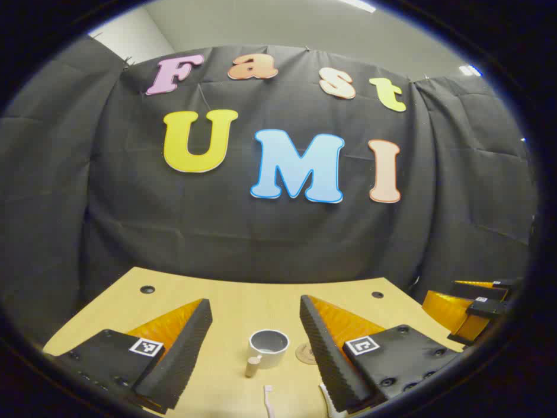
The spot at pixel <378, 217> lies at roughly 928mm from the camera.
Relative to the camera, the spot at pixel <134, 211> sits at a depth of 746mm.
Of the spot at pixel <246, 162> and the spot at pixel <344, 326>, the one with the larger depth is the spot at pixel <246, 162>.
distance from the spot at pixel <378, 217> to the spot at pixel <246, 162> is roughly 753mm
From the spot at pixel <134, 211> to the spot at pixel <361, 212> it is 1156mm.
